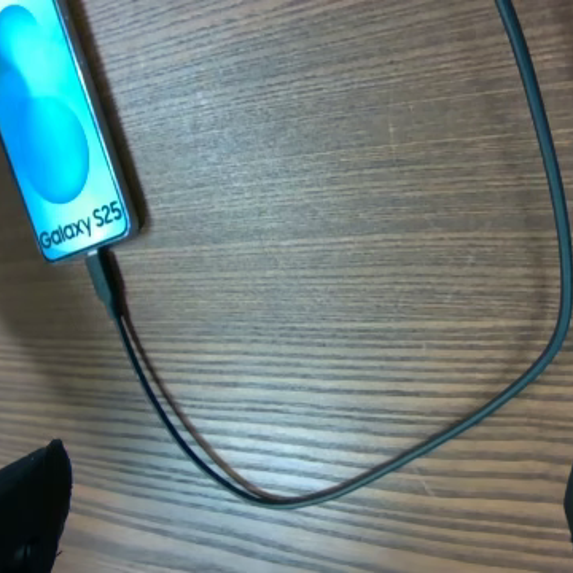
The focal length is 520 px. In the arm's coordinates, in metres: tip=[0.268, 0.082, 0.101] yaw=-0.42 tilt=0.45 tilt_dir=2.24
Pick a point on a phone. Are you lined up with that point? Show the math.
Phone: pixel (21, 34)
Where the gripper would land: (437, 314)
Gap right in the image: about -0.199 m
Gap up in the image: about 0.116 m
Image right, in the arm's axes = (cos(yaw), sin(yaw)) = (cos(-0.42), sin(-0.42)) = (0.913, -0.408)
Image up, in the arm's axes = (-sin(yaw), cos(yaw)) = (0.408, 0.913)
Move = gap right * image right + gap up * image up = -0.199 * (0.913, -0.408) + 0.116 * (0.408, 0.913) = (-0.134, 0.187) m
Goal = tip + move = (0.268, 0.082) + (-0.134, 0.187) = (0.134, 0.269) m
Distance to move = sqrt((-0.134)^2 + 0.187^2) = 0.230 m
Lined up (within 0.02 m)? 0.230 >= 0.02, so no
